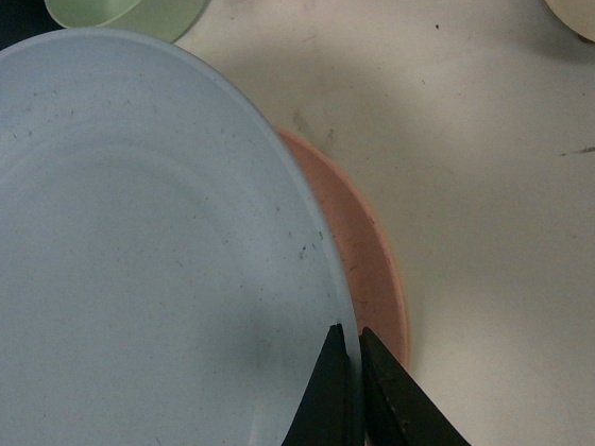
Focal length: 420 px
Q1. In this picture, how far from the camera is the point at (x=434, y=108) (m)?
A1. In this image, the depth of the point at (x=434, y=108) is roughly 0.221 m.

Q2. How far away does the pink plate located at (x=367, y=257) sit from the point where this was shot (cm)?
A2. The range from the camera to the pink plate located at (x=367, y=257) is 19.1 cm.

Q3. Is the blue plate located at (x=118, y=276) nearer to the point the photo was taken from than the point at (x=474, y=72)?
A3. Yes.

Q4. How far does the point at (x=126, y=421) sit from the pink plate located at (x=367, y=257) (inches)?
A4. As the crow flies, the pink plate located at (x=367, y=257) to the point at (x=126, y=421) is 4.5 in.

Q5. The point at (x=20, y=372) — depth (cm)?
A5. From the viewpoint of this photo, the point at (x=20, y=372) is 15.5 cm away.

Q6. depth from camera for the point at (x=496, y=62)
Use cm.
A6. The point at (x=496, y=62) lies at roughly 21.4 cm from the camera.

